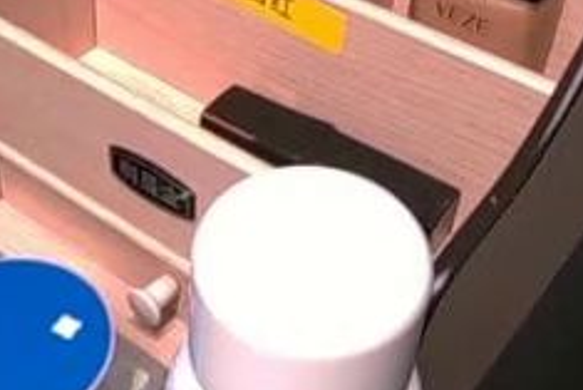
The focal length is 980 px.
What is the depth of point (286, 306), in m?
0.136
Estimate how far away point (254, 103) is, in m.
0.292
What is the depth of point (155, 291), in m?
0.286
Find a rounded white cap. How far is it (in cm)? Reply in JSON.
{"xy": [301, 341], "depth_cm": 13.3}
